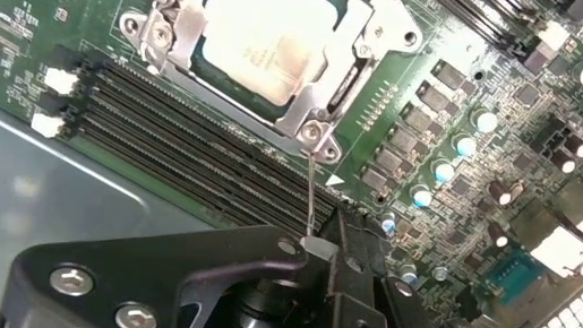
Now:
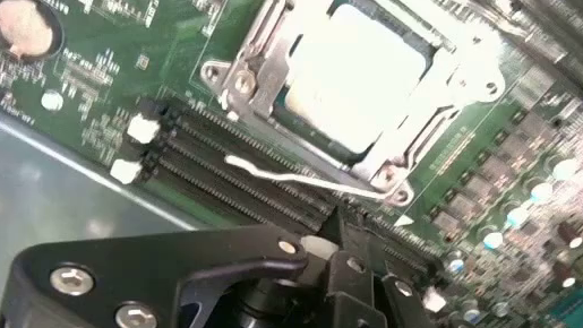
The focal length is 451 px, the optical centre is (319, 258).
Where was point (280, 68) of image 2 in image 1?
[195, 19]
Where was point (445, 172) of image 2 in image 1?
[371, 128]
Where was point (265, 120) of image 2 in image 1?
[186, 74]
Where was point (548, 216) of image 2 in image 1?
[478, 175]
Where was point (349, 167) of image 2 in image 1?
[273, 123]
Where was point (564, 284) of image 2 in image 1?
[497, 244]
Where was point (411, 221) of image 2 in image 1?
[342, 180]
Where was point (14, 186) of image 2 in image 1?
out of view
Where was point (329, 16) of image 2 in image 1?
out of view
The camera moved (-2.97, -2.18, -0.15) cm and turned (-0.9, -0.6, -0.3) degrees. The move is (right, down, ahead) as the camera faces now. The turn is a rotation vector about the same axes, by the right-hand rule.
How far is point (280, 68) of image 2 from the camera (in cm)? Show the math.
Match in image 1: (195, 19)
Lens distortion: small
Without the rotation = (195, 19) rotated by (0.9, 0.6, 0.3) degrees = (200, 10)
Shift in x = 200 - 280 = -80 px
Pixels from centre = 200 - 319 = -119 px
Depth = (focal length · move right - pixels from centre · move ahead) / shift = (451 · (-2.97) - (-119) · (-0.15)) / (-80) = (-1339.47 - 17.85) / (-80) = -1357.32 / (-80) = 17.0 cm
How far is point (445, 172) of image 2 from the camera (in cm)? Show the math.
Match in image 1: (371, 128)
Lens distortion: small
Without the rotation = (371, 128) rotated by (0.9, 0.6, 0.3) degrees = (377, 120)
Shift in x = 377 - 445 = -68 px
Pixels from centre = 377 - 319 = 58 px
Depth = (focal length · move right - pixels from centre · move ahead) / shift = (451 · (-2.97) - 58 · (-0.15)) / (-68) = (-1339.47 - (-8.7)) / (-68) = -1330.77 / (-68) = 19.6 cm
